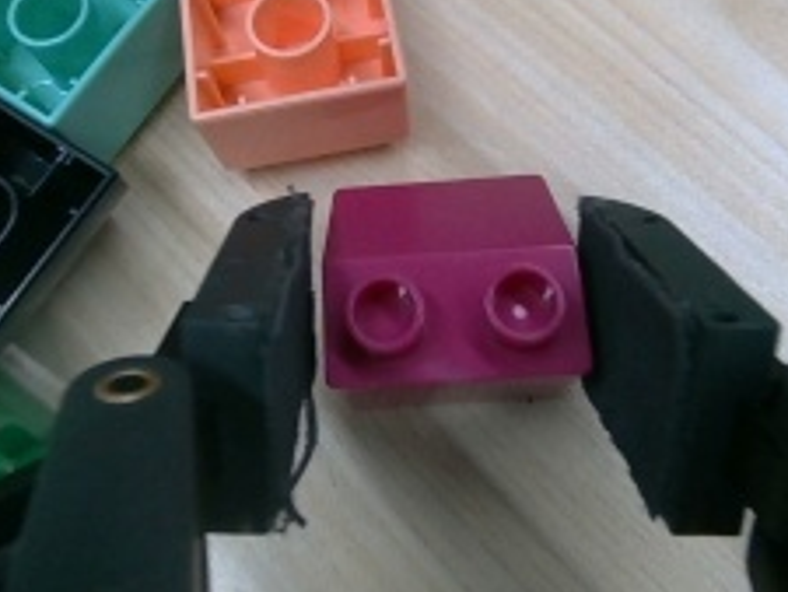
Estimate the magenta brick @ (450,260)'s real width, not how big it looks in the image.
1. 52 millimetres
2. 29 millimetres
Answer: 2
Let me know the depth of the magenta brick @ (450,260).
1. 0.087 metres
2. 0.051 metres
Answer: 1
